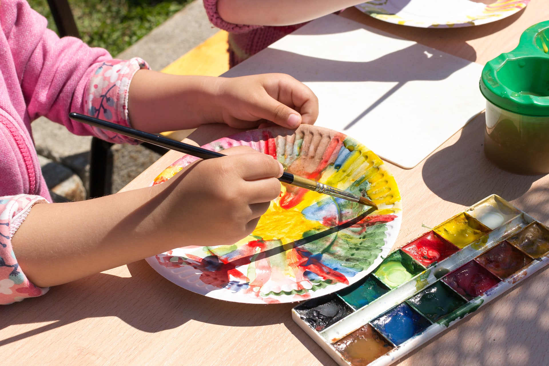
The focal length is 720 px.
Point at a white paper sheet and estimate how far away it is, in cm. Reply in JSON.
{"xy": [377, 85], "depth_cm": 51.5}
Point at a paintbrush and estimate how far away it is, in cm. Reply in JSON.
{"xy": [213, 154], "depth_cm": 39.9}
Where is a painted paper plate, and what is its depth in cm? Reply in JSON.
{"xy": [296, 224], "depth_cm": 43.3}
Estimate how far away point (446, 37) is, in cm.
55.8
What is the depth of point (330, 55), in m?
0.55
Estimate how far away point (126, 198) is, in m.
0.41
